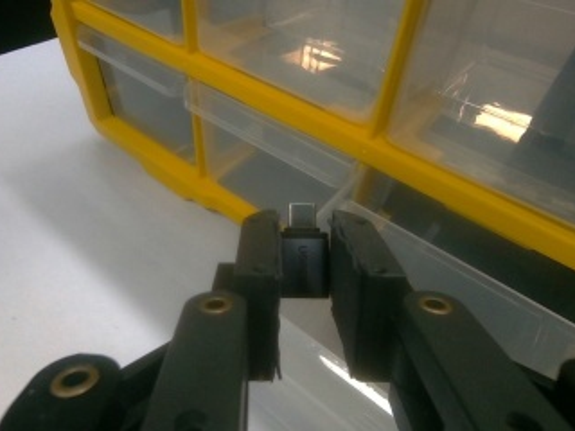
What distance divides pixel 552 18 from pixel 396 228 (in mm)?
89

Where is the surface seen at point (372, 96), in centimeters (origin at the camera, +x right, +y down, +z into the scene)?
(3.7, -5.3, 17.4)

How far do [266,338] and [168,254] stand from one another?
21.5 centimetres

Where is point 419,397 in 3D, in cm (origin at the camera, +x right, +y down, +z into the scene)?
(2.2, 3.0, 6.5)

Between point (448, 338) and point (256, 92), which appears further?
point (256, 92)

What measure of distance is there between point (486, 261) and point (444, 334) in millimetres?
131

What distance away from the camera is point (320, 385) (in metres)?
0.221

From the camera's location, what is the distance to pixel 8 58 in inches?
17.13

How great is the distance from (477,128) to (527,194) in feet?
0.104

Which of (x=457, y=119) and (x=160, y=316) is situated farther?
(x=160, y=316)

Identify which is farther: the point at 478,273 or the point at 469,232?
the point at 469,232

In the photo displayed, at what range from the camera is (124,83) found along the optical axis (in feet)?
0.991

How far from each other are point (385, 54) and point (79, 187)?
10.18 inches

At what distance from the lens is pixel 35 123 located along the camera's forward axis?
0.359 m

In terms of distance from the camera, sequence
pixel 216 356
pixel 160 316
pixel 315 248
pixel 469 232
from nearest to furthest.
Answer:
pixel 216 356
pixel 315 248
pixel 469 232
pixel 160 316

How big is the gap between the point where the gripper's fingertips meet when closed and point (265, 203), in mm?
158

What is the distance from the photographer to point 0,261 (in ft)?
0.839

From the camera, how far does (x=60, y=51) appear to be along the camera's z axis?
0.455 meters

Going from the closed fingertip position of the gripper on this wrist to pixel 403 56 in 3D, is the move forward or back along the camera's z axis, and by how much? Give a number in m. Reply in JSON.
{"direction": "forward", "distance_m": 0.042}

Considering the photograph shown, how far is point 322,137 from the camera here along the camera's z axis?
0.194 metres

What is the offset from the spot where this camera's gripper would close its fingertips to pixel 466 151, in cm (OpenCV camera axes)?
(6.9, -3.2, 4.9)

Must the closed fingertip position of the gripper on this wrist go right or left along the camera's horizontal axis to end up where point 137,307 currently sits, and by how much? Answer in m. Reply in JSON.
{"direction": "left", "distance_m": 0.098}

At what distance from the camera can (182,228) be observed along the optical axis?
0.288 m

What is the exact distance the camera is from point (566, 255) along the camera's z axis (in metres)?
0.148

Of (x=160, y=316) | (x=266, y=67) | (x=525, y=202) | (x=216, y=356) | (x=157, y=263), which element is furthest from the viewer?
(x=157, y=263)

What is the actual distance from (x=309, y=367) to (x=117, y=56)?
24.0cm

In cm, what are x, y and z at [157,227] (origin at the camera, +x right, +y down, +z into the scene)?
(-9.7, 0.9, 28.8)
